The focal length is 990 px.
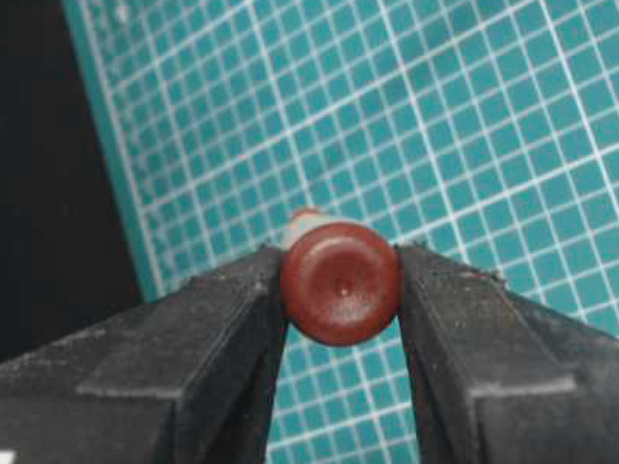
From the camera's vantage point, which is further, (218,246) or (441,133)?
(218,246)

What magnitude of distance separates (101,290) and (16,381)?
0.327 m

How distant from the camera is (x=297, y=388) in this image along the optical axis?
1.136 ft

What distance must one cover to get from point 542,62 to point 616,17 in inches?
0.99

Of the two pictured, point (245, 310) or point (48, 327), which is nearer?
point (245, 310)

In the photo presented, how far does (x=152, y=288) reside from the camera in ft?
1.287

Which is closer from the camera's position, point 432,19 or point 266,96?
point 432,19

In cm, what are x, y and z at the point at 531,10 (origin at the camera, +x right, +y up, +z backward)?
(6.6, 6.6, -28.9)

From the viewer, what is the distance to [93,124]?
0.413 m

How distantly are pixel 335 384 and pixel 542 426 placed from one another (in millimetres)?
264

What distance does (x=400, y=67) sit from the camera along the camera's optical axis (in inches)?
12.54

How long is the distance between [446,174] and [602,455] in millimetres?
240

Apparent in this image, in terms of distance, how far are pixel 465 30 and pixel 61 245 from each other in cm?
20.9

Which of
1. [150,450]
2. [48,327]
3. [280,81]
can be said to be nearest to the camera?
[150,450]

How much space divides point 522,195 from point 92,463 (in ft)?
0.766

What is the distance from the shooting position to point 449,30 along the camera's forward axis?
30.7 centimetres

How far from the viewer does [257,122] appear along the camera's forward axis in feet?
1.172

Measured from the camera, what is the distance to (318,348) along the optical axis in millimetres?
340

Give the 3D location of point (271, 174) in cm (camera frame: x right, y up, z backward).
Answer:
(-1.4, 2.1, -35.3)

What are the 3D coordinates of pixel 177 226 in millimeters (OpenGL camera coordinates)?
(-51, 2, -383)

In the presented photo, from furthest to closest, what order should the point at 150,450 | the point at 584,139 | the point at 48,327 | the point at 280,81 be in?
the point at 48,327 → the point at 280,81 → the point at 584,139 → the point at 150,450

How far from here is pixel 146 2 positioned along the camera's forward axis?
393 mm

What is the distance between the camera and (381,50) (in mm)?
323
